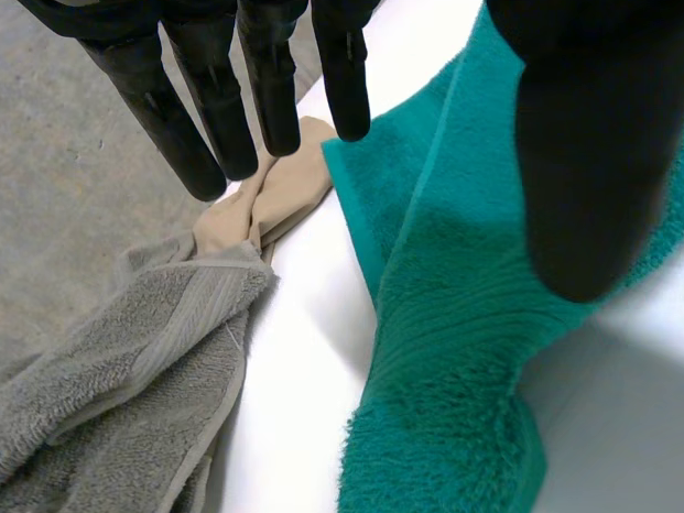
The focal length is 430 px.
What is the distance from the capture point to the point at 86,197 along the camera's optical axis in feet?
1.809

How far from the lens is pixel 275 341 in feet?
0.920

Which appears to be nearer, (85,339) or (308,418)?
(308,418)

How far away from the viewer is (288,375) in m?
0.254

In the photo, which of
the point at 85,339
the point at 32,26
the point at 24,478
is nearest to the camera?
the point at 24,478

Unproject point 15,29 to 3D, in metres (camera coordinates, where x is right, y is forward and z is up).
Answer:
(-0.354, 0.474, 0.248)

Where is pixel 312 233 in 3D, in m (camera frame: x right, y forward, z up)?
(-0.023, 0.335, 0.017)

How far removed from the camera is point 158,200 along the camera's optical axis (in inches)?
23.33

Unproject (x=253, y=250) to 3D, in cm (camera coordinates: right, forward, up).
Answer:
(-6.9, 34.0, 0.5)

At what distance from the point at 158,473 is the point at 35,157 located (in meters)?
0.456

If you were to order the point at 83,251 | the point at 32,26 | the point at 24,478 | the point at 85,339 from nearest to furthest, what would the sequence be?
the point at 24,478 < the point at 85,339 < the point at 32,26 < the point at 83,251

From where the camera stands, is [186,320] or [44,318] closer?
[186,320]

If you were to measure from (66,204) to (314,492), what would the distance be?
51.0cm

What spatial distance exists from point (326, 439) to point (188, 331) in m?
0.117

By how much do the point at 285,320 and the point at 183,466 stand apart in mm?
102

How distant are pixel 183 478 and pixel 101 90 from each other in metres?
0.484

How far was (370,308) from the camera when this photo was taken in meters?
0.244

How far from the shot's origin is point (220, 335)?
28.7 cm

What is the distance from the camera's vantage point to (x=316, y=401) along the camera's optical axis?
0.229 m

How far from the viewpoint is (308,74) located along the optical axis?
661 millimetres

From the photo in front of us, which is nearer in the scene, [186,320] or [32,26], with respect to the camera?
[186,320]

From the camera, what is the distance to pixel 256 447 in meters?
0.239

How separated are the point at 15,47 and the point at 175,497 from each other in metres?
0.516
